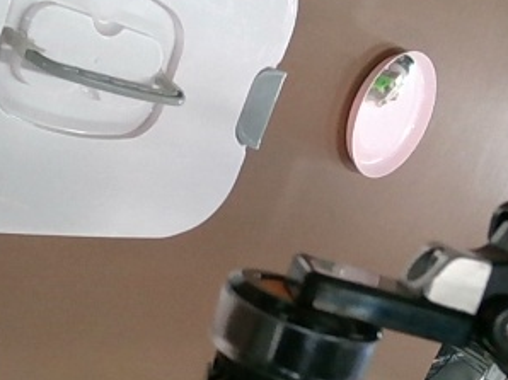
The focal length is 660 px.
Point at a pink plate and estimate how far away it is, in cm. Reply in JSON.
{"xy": [396, 97], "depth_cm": 90.3}
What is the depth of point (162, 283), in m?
0.75
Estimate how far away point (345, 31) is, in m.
0.79
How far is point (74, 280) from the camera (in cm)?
66.1
